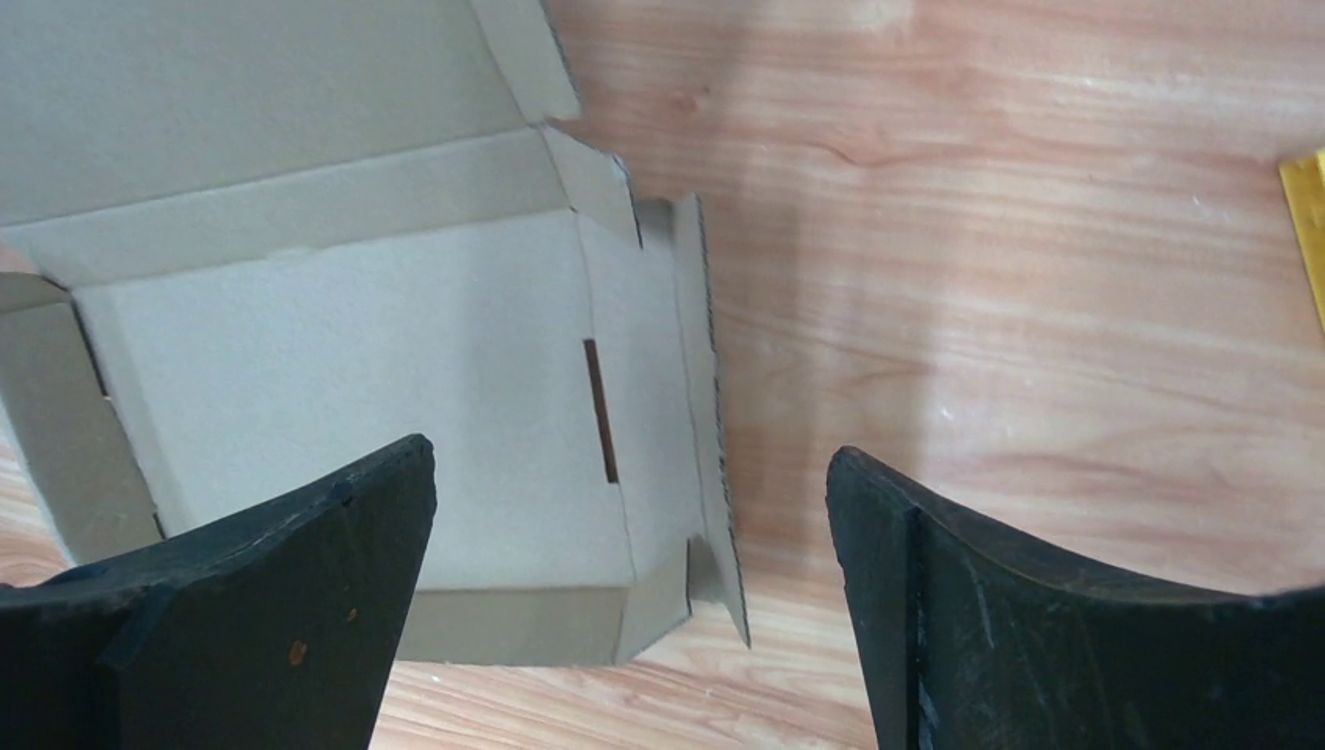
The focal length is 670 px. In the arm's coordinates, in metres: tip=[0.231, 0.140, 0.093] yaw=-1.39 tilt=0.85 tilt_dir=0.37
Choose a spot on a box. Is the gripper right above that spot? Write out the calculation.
Box: pixel (352, 264)
Going straight down, the gripper lands at: (690, 414)
Gap right in the picture ≈ -0.127 m
Gap up in the picture ≈ 0.055 m
Picture right, in the arm's axes = (cos(yaw), sin(yaw)) = (cos(-1.39), sin(-1.39)) = (0.180, -0.984)
Picture up, in the arm's axes = (-sin(yaw), cos(yaw)) = (0.984, 0.180)
Move = gap right × picture right + gap up × picture up = -0.127 × (0.180, -0.984) + 0.055 × (0.984, 0.180) = (0.031, 0.135) m
Target = tip + move = (0.231, 0.140) + (0.031, 0.135) = (0.262, 0.275) m
Length of the move = √(0.031² + 0.135²) = 0.139 m
Lined up (within 0.02 m)? 0.139 ≥ 0.02, so no
